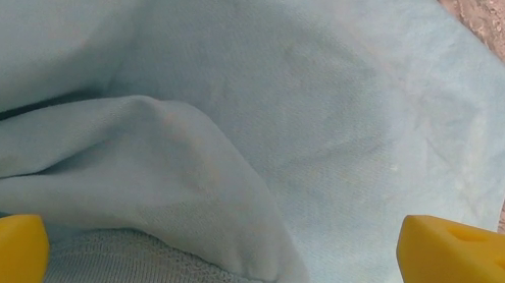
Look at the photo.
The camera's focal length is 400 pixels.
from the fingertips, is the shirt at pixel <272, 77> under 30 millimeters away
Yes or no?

no

